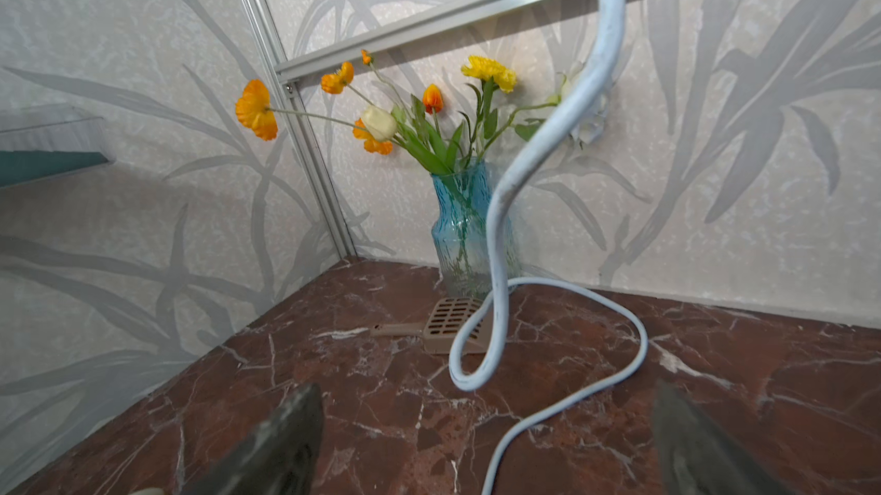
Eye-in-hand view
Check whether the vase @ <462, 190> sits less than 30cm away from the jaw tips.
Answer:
No.
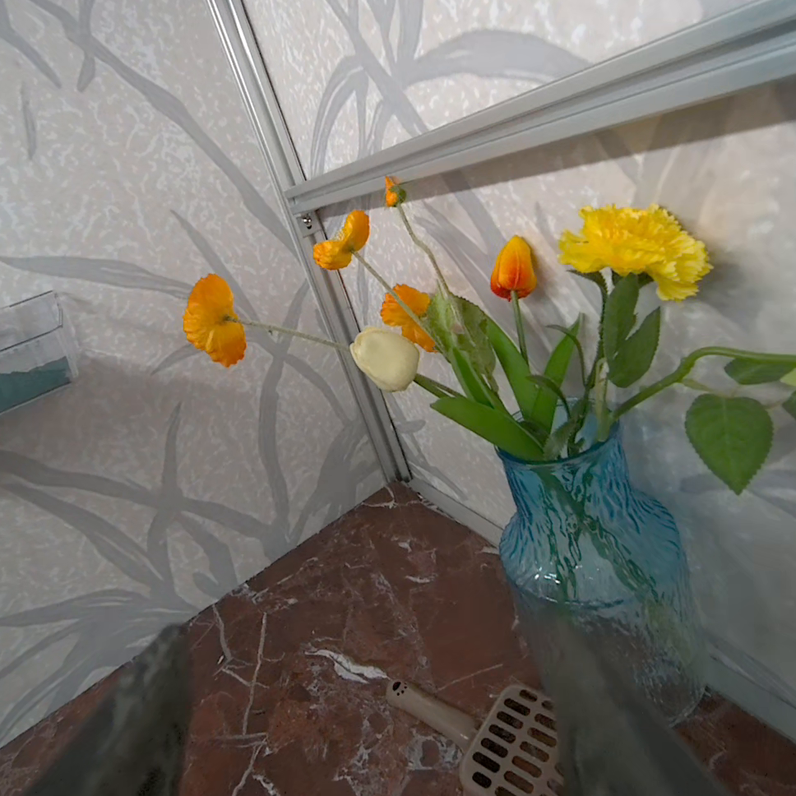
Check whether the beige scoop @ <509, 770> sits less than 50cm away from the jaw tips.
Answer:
Yes.
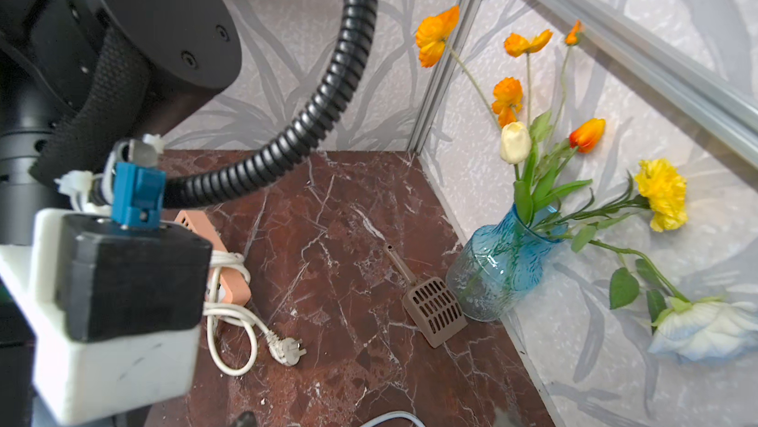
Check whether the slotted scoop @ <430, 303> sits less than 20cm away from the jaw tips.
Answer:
No.
